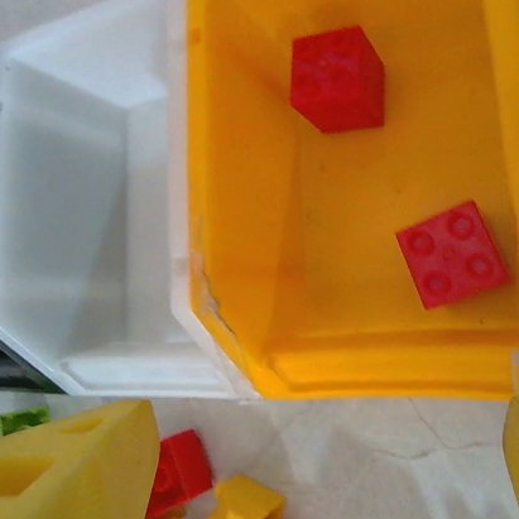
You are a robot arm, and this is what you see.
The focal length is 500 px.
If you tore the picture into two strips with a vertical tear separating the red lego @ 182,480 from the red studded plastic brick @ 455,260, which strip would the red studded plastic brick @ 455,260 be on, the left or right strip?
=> right
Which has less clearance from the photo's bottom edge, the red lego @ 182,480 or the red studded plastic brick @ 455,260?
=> the red lego
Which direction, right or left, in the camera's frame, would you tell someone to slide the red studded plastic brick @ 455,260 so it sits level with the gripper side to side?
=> left
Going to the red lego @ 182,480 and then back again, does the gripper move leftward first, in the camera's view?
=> yes
